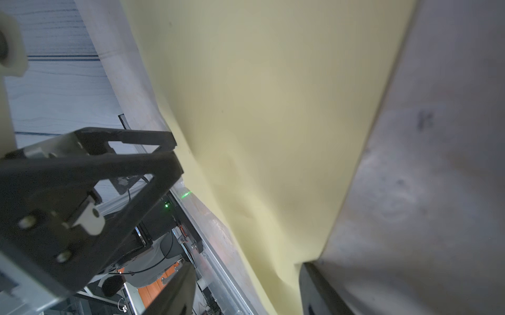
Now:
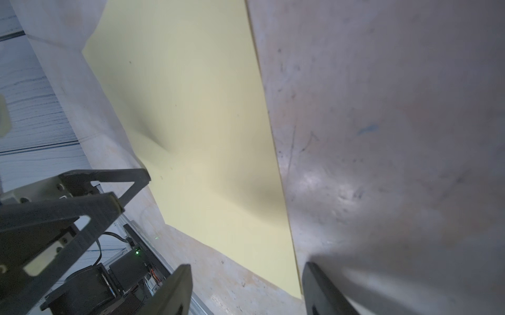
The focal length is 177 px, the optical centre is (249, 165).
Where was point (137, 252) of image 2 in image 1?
[167, 205]
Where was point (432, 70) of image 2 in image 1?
out of view
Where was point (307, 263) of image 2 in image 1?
moved
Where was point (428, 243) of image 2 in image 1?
out of view
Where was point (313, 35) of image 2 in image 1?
out of view
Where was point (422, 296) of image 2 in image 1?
out of view
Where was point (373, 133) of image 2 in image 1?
out of view
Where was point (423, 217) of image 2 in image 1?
out of view
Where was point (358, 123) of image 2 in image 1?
out of view
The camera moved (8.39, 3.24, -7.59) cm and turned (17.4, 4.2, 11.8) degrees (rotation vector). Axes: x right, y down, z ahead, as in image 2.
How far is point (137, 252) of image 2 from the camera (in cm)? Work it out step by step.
Same point in image 1: (167, 205)
Lens distortion: small, but non-square pixels can throw off triangulation
Depth ≈ 37.4 cm
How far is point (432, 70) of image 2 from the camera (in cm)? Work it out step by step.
Same point in image 1: out of view, so can't triangulate
Depth ≈ 4.0 cm
